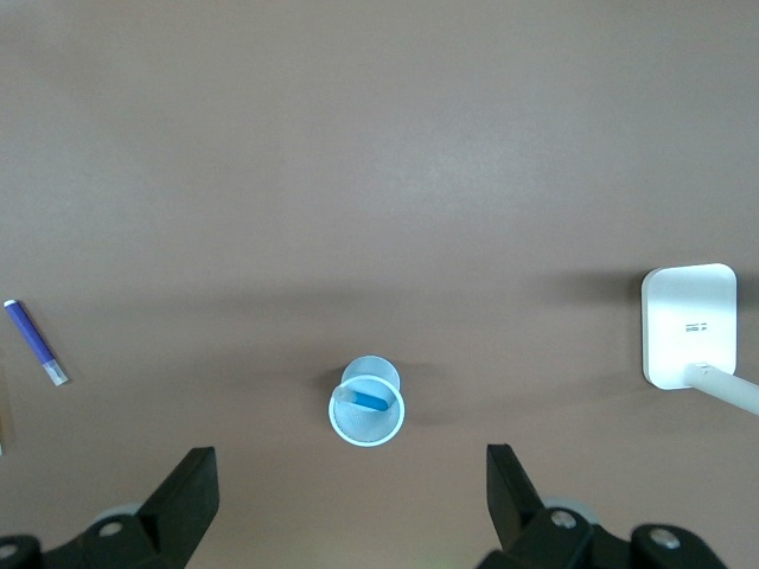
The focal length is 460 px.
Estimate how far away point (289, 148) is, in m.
0.598
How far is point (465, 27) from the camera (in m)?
0.575
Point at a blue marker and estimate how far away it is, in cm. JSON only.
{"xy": [19, 317], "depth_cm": 62.0}
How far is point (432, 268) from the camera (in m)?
0.619
